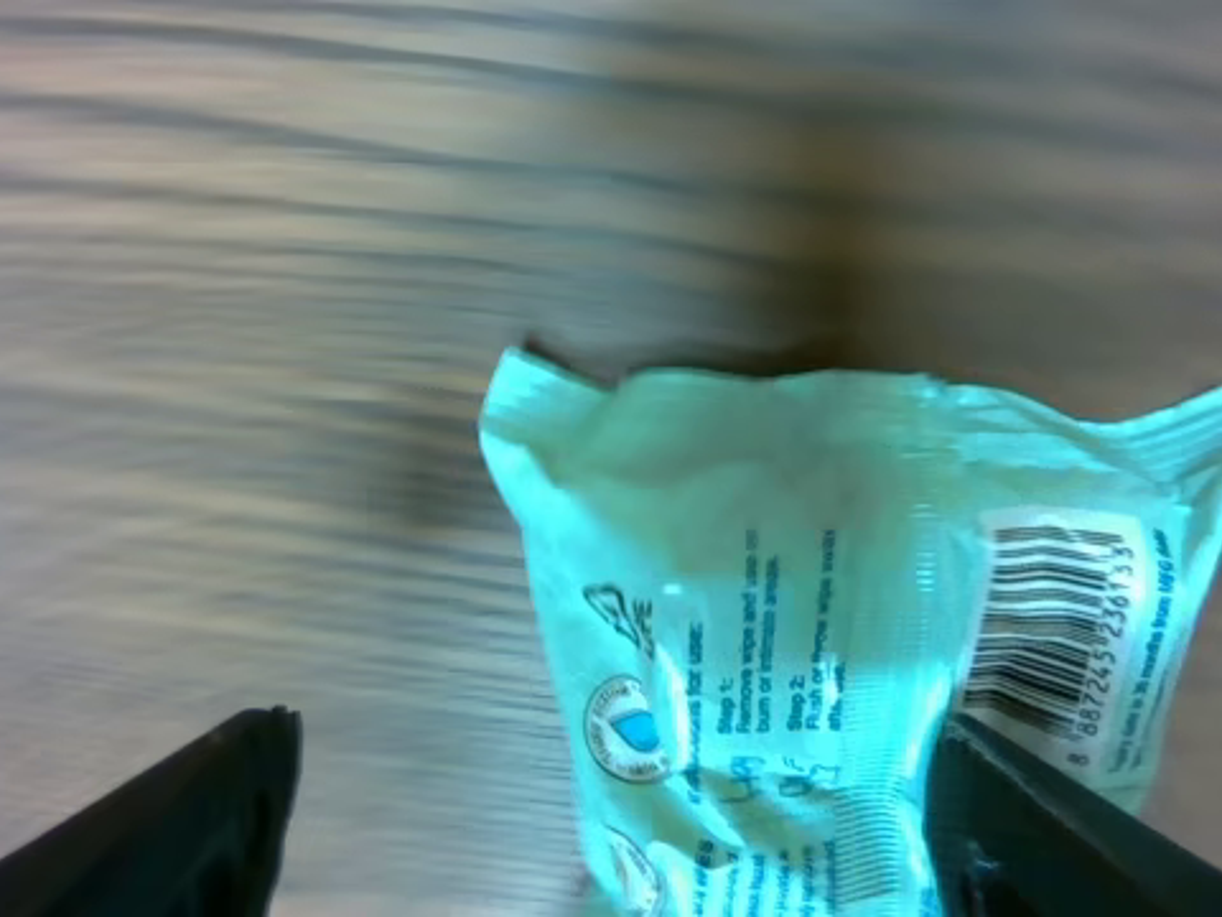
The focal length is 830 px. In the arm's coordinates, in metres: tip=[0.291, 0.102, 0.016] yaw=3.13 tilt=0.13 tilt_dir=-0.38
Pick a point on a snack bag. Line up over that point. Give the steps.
Snack bag: at (846, 551)
Going straight down, the gripper lands at: (605, 735)
Gap right in the picture ≈ 0.027 m
Gap up in the picture ≈ 0.024 m
Picture right, in the arm's axes = (cos(yaw), sin(yaw)) = (cos(3.13), sin(3.13)) = (-1.000, 0.012)
Picture up, in the arm's axes = (-sin(yaw), cos(yaw)) = (-0.012, -1.000)
Move = gap right * picture right + gap up * picture up = 0.027 * (-1.000, 0.012) + 0.024 * (-0.012, -1.000) = (-0.027, -0.024) m
New position = tip + move = (0.291, 0.102) + (-0.027, -0.024) = (0.264, 0.078) m
Length of the move = sqrt((-0.027)^2 + (-0.024)^2) = 0.036 m
Lined up to begin with (within 0.02 m)? 0.036 >= 0.02, so no
